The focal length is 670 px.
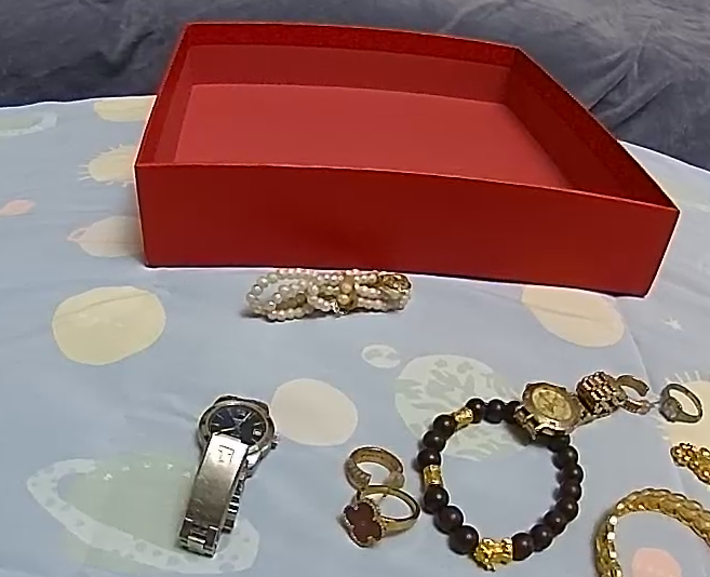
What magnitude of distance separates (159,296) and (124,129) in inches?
7.23

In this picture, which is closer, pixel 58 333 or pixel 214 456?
pixel 214 456

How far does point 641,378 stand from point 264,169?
6.83 inches

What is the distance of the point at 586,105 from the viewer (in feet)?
2.887

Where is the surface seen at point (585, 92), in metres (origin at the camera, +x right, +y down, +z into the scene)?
(0.326, -0.284, 0.874)

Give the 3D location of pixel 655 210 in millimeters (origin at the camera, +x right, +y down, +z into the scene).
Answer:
(136, -42, 282)

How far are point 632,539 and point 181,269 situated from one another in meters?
0.206

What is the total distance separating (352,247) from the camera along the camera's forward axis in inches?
11.14

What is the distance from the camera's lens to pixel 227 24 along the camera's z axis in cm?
44.0

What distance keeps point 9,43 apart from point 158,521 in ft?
2.715

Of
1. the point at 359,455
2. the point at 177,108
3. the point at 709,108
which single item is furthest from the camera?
the point at 709,108

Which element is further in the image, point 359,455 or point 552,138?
point 552,138

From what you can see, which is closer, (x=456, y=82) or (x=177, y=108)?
(x=177, y=108)

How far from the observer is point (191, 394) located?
0.729 feet

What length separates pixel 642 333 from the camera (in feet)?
0.959

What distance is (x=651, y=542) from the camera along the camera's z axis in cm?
19.8

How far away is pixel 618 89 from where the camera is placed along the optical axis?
0.878m

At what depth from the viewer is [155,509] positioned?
0.183 m

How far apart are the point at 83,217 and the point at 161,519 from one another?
7.17 inches

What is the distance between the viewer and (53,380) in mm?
220

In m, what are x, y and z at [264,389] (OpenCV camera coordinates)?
(-0.031, 0.035, 0.228)

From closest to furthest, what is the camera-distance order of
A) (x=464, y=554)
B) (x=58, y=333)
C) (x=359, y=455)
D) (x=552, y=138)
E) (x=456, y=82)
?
(x=464, y=554)
(x=359, y=455)
(x=58, y=333)
(x=552, y=138)
(x=456, y=82)

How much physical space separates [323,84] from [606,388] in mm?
319
